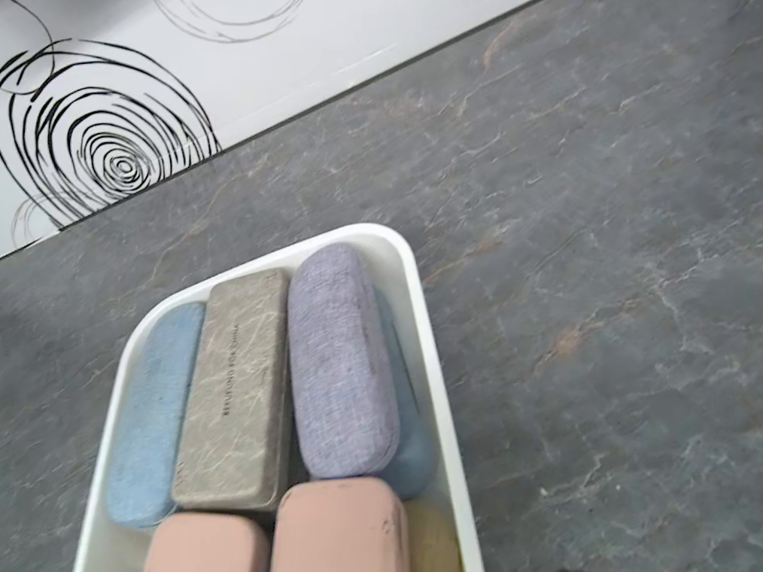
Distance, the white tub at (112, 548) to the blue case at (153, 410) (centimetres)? Estimated: 8.8 cm.
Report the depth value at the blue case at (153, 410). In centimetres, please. That's 35.4 cm.
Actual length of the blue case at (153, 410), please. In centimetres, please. 15.4 cm or so.
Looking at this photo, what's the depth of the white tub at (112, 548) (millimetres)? It's roughly 340 mm from the lens.
